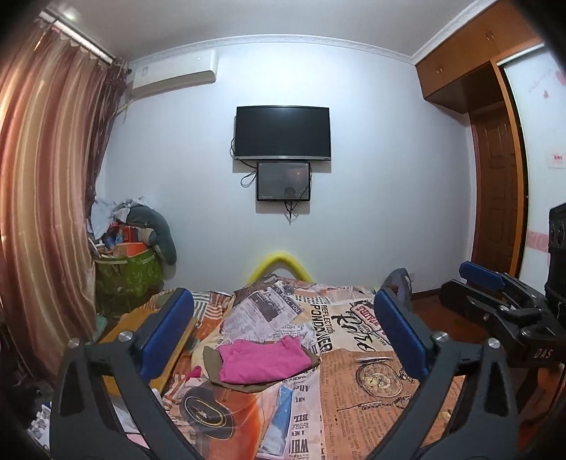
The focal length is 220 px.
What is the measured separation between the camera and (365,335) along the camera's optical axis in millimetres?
624

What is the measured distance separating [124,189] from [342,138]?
197.9 cm

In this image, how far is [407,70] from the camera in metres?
1.536

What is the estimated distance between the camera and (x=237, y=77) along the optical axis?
1.505 meters

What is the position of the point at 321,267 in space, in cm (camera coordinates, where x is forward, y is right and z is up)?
(174.3, 30.2, -32.1)

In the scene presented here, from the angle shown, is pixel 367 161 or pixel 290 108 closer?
pixel 290 108

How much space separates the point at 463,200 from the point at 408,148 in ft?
3.063

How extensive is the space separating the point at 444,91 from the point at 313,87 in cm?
126.3

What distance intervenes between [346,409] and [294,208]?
146.4 centimetres

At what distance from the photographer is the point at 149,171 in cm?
158.0

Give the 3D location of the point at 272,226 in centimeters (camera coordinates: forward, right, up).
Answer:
(168.4, -9.1, 1.6)

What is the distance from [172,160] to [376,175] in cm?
171.2

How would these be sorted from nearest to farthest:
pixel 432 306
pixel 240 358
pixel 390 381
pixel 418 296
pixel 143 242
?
1. pixel 390 381
2. pixel 240 358
3. pixel 143 242
4. pixel 432 306
5. pixel 418 296

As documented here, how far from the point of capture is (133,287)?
3.991 ft

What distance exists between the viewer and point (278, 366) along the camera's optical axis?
0.501 metres

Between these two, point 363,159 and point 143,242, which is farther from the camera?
point 363,159

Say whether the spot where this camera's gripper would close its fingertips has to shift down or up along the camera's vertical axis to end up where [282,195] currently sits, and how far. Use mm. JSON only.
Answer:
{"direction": "up", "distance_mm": 274}

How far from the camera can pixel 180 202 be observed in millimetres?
1625

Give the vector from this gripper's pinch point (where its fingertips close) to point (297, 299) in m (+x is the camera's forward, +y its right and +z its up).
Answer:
(0.733, 0.055, -0.259)

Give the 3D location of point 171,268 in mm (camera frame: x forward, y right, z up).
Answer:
(1676, -970, -342)

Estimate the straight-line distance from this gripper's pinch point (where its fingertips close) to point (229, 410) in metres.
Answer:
0.449

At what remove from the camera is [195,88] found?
4.940 feet

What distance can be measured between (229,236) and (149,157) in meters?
1.018

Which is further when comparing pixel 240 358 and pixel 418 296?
pixel 418 296

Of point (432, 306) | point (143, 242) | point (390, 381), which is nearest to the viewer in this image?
point (390, 381)

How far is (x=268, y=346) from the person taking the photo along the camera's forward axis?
594 millimetres

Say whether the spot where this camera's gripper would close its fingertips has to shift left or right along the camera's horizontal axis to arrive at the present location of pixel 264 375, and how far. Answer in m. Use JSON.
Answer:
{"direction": "left", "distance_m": 0.050}
